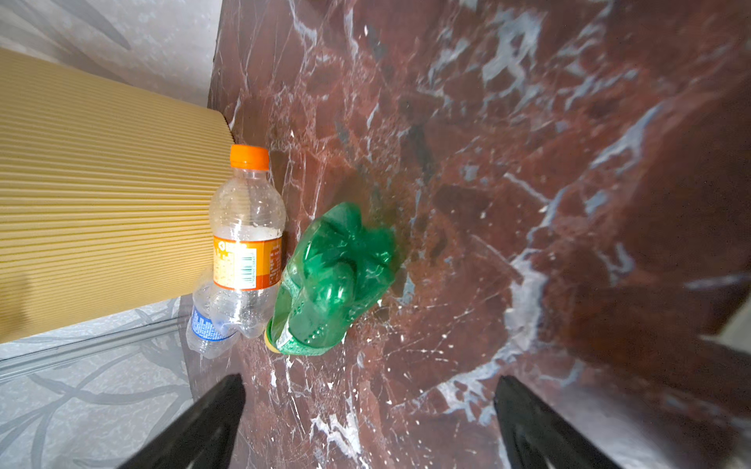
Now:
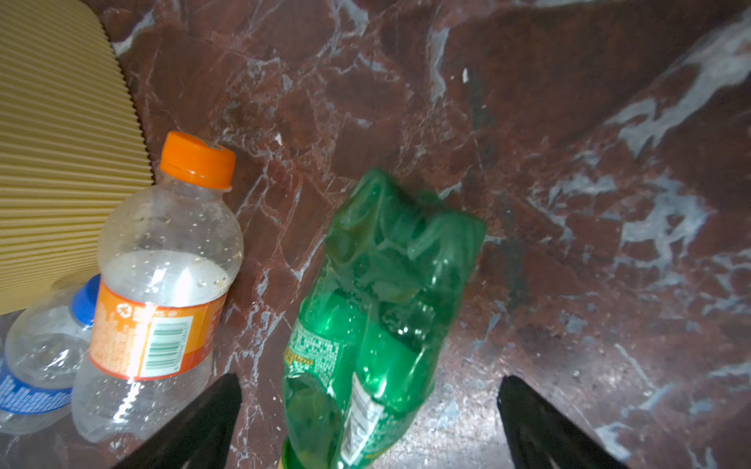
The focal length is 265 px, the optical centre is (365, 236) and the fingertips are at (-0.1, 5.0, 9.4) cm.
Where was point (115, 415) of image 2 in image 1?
[230, 315]
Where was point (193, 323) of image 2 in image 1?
[257, 253]
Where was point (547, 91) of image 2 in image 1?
[411, 4]
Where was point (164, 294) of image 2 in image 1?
[238, 234]
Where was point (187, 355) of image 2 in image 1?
[258, 277]
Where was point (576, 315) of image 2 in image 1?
[469, 163]
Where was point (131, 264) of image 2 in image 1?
[223, 221]
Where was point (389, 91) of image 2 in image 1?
[333, 68]
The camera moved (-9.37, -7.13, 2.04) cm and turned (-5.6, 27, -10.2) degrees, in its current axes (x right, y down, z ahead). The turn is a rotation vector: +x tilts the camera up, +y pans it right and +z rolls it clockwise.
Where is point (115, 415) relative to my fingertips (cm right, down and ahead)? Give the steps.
Same point in image 1: (230, 315)
Lens distortion: small
Without the rotation = (230, 315) rotated by (5.6, -27, 10.2) degrees = (-10, 269)
Parallax in y = 269 - 415 = -146 px
Pixels from centre = 269 - 236 = 33 px
Depth = (focal length * move down - pixels from centre * move ahead) / parallax = (265 * (-7.13) - 33 * 2.04) / (-146) = (-1889.45 - 67.32) / (-146) = -1956.77 / (-146) = 13.4 cm
Right of the camera ~ -12.7 cm
Down from the camera ~ 8.5 cm
From the fingertips = (right, down, depth) - fingertips = (-12.7, 8.5, 13.4) - (-0.1, 5.0, 9.4) = (-12.6, 3.5, 4.0) cm
Between the fingers? no
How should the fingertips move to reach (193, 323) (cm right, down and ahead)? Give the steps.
Same point in image 1: (257, 253)
Lens distortion: small
Without the rotation = (257, 253) rotated by (5.6, -27, 10.2) degrees = (59, 186)
Parallax in y = 186 - 323 = -137 px
Pixels from centre = 186 - 236 = -50 px
Depth = (focal length * move down - pixels from centre * move ahead) / parallax = (265 * (-7.13) - (-50) * 2.04) / (-137) = (-1889.45 - (-102)) / (-137) = -1787.45 / (-137) = 13.0 cm
Right of the camera ~ -8.4 cm
Down from the camera ~ 4.0 cm
From the fingertips = (right, down, depth) - fingertips = (-8.4, 4.0, 13.0) - (-0.1, 5.0, 9.4) = (-8.3, -1.0, 3.6) cm
Between the fingers? no
